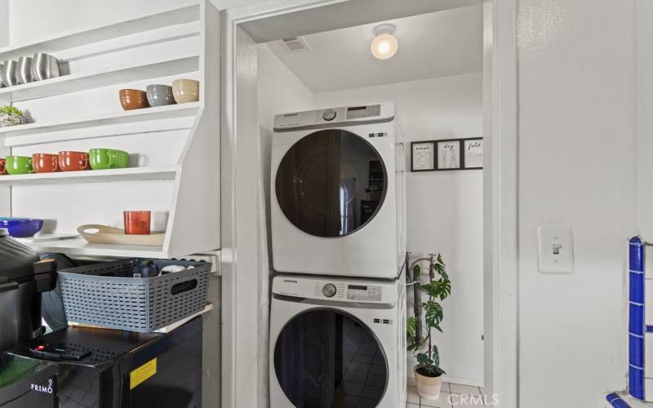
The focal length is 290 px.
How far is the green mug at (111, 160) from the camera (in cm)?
108.4
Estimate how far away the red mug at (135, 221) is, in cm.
105.3
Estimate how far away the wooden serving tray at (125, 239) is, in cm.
101.9
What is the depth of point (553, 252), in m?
0.794
